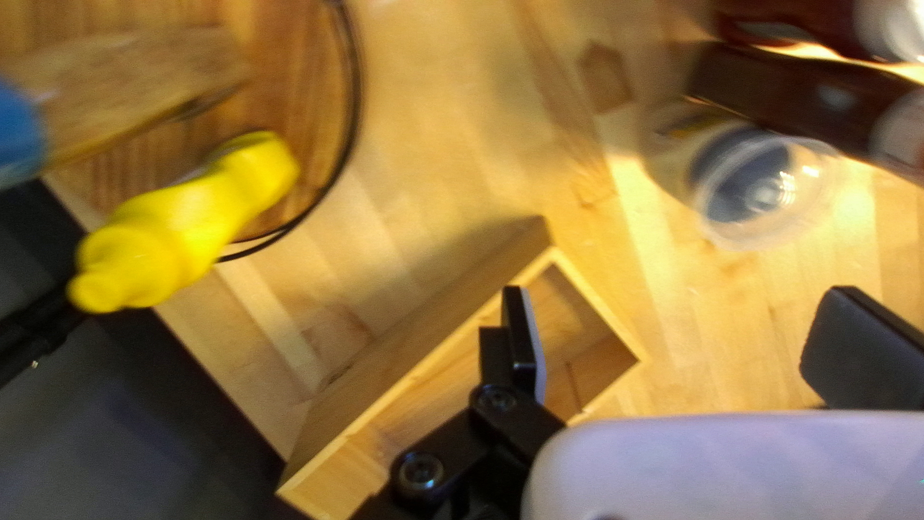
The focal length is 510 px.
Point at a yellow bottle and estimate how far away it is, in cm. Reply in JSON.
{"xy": [152, 252], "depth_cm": 21.3}
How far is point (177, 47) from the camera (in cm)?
22.9
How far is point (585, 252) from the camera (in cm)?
39.6
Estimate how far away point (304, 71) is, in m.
0.314
